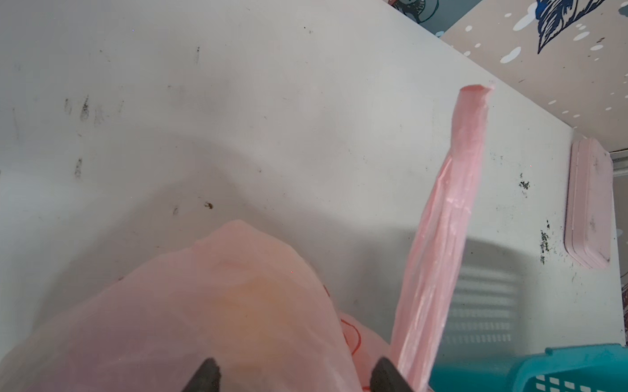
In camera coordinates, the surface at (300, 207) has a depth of 265 millimetres.
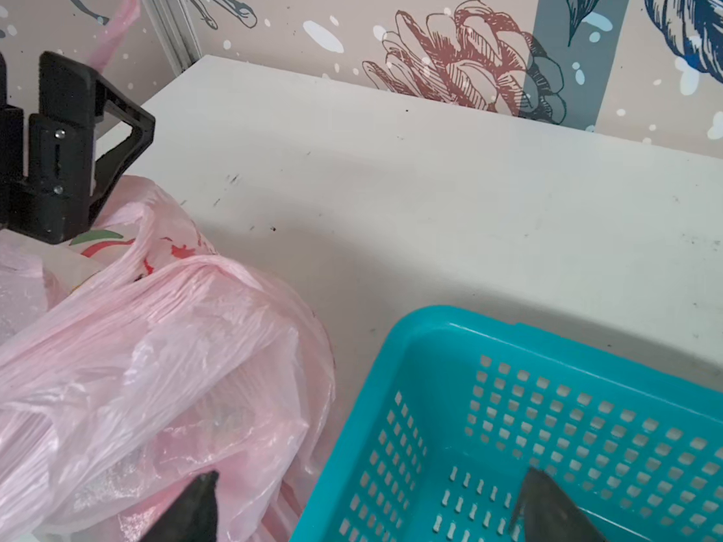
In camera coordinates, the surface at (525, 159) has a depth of 471 millimetres.
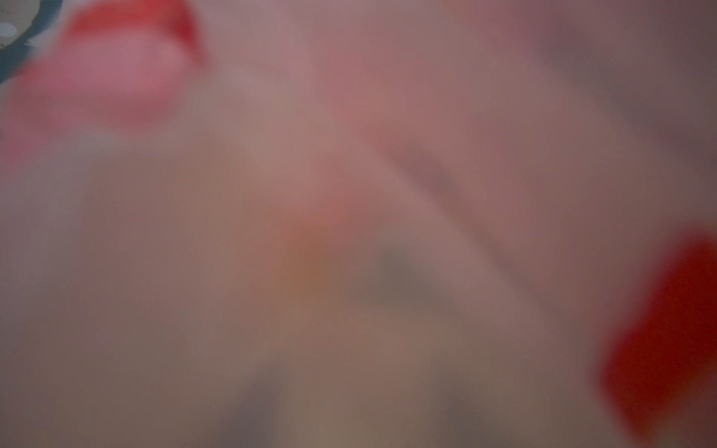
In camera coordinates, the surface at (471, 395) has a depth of 115 millimetres.
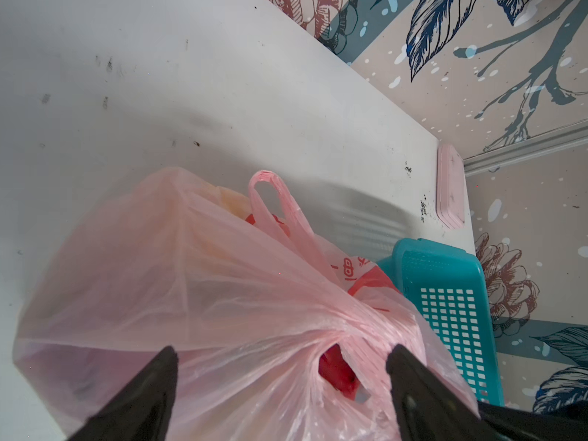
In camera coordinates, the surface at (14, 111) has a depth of 177 millimetres.
